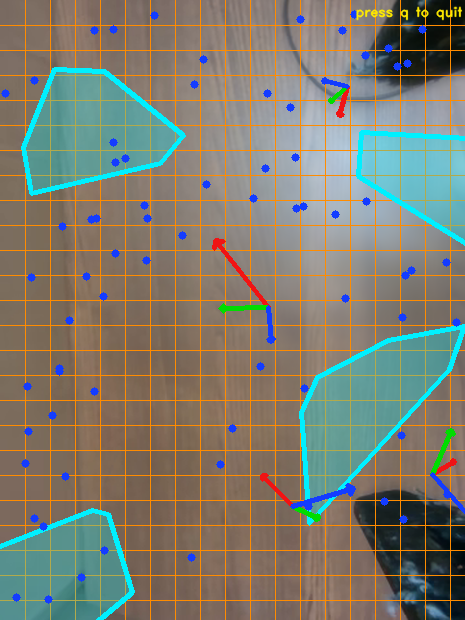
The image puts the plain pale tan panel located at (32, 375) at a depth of 613 mm.
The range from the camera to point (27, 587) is 633 mm.
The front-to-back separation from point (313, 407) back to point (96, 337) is 114 mm.
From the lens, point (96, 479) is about 692 mm away.
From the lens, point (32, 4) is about 565 mm away.
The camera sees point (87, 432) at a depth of 685 mm.
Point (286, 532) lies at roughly 577 mm from the camera.
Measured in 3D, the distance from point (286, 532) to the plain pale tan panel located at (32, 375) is 415 mm.
